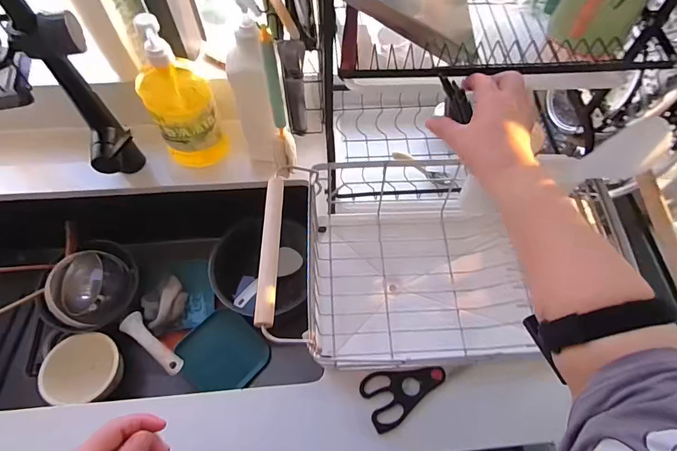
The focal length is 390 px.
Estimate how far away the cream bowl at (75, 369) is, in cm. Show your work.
Opposite edges: (38, 371), (123, 371)
Real span ≈ 15.5 cm
Span in pixels = 123 − 38 = 85 px
Distance from the camera = focal length × real span / span in pixels = 390 × 15.5 / 85 = 71.1 cm
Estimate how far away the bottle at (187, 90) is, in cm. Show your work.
Opposite edges: (134, 18), (215, 164)
Real span ≈ 27.6 cm
Span in pixels = √((215 − 134)² + (164 − 18)²) = 167 px
Distance from the camera = focal length × real span / span in pixels = 390 × 27.6 / 167 = 64.5 cm
